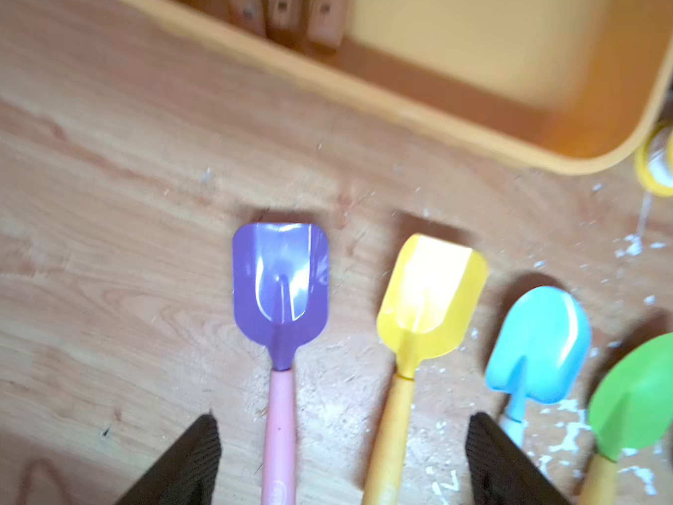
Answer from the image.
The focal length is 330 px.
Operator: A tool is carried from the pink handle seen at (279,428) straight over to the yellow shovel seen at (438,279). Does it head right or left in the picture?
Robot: right
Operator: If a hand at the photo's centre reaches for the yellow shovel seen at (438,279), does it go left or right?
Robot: right
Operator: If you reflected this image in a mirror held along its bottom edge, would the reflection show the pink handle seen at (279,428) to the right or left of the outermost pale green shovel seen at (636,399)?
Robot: left
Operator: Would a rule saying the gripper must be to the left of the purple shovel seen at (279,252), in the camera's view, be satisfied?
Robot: no
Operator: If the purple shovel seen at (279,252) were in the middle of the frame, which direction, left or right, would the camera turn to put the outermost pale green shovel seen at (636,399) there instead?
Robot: right
